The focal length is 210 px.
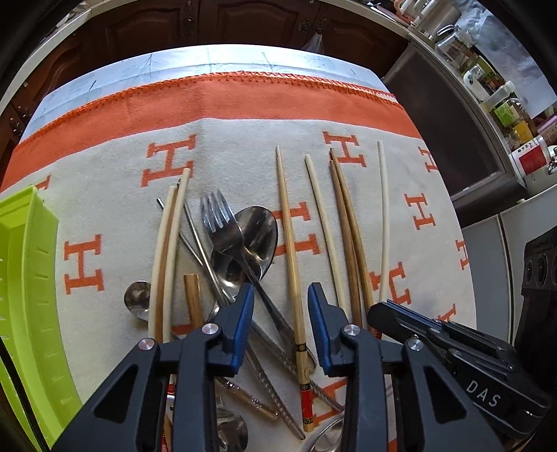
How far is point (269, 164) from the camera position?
178mm

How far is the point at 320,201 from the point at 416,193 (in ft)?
0.476

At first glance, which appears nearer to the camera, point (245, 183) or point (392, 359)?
point (392, 359)

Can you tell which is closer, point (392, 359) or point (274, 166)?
point (392, 359)

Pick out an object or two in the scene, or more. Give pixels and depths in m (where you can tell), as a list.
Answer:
- glossy metal fork (222, 222): 0.137 m
- matt bamboo chopstick (292, 264): 0.156 m
- shiny spoon (259, 236): 0.137 m
- glossy plastic tray (24, 278)

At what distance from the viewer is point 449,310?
0.189 m

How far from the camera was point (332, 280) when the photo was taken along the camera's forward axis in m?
0.164

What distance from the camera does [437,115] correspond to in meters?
0.464

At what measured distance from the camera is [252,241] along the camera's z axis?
0.448ft

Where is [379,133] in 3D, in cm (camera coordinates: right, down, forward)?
(13.5, -13.4, 23.4)

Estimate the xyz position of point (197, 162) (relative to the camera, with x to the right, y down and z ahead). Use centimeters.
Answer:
(-6.6, -6.1, 16.2)

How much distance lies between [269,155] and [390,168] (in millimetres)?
145

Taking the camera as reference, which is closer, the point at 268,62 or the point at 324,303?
the point at 324,303

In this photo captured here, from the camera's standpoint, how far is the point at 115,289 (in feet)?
0.397

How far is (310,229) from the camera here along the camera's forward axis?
0.559 ft

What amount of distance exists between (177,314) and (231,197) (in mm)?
96

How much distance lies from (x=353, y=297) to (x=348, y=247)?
42mm

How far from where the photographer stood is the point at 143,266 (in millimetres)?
132
